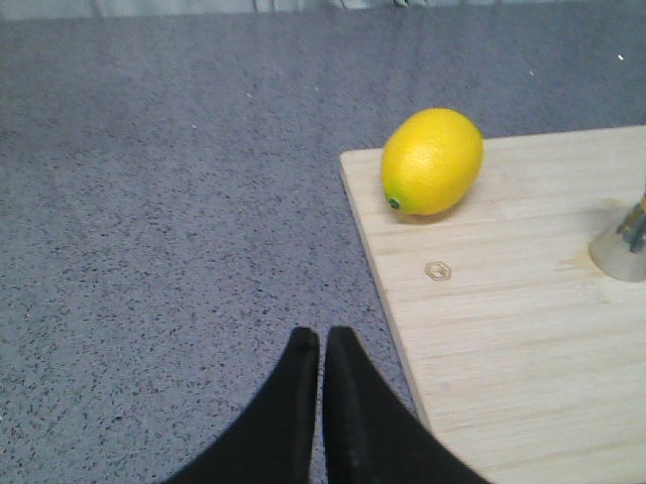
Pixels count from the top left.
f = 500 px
Need depth of the point at 523,147 from the camera. (in cm) Number only.
44.0
Let me know the depth of the point at 621,220. (in cm) Number only.
33.5
what's the real distance the point at 300,358 to the point at 621,220
(in cm) Number only.
31.5
For the point at 387,439 and the point at 331,461, which is farther from the camera?
point at 331,461
what is distance between the point at 224,460 and the point at 331,461
(in cm) Number only.
4.1
